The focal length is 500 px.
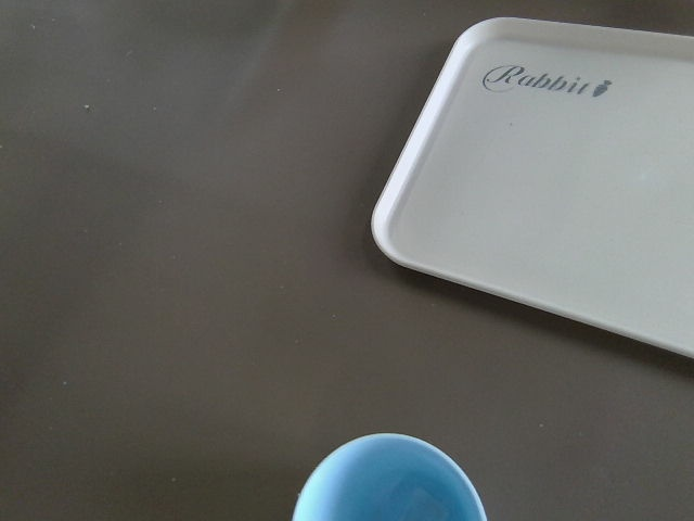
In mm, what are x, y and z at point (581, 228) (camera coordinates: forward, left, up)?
(313, -146, 19)

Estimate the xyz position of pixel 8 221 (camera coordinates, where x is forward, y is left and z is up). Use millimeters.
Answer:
(442, 300, 33)

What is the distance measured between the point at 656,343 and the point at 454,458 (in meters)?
0.125

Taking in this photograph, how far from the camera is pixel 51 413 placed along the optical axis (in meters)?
0.346

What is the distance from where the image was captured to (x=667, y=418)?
258 mm

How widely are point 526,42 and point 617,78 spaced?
0.074 m

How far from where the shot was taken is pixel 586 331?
0.941ft

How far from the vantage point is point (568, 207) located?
0.321 m

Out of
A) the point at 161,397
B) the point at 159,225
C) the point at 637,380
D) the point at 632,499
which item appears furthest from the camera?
the point at 159,225

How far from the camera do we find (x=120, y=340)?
35.9cm

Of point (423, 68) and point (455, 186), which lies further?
point (423, 68)

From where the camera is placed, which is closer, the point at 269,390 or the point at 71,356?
the point at 269,390

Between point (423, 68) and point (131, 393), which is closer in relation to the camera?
point (131, 393)

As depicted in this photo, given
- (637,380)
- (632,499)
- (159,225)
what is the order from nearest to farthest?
(632,499) → (637,380) → (159,225)

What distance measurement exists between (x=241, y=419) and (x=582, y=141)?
0.290m

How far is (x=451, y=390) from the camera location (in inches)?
11.43

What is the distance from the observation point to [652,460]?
0.252 meters

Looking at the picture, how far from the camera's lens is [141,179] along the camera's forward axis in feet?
1.395

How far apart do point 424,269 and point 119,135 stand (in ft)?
1.036

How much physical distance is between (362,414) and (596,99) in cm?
26.9

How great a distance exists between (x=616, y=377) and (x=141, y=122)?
427 mm

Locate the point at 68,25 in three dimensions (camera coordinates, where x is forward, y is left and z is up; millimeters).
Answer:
(559, 313, 261)

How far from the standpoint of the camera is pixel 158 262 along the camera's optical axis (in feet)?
1.253
